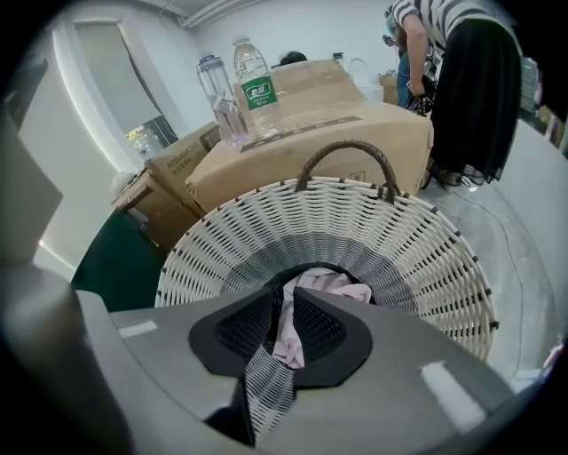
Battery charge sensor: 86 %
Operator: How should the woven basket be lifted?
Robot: Grasp it by its arched handle
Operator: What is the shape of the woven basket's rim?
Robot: Rounded
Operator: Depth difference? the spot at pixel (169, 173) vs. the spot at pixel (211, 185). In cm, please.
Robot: Around 11.9 centimeters, I think.
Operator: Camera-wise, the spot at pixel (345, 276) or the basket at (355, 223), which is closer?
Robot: It's the basket at (355, 223).
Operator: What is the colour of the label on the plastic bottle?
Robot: Green with white lettering
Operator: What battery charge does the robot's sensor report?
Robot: The sensor reports a battery charge of 86 %.
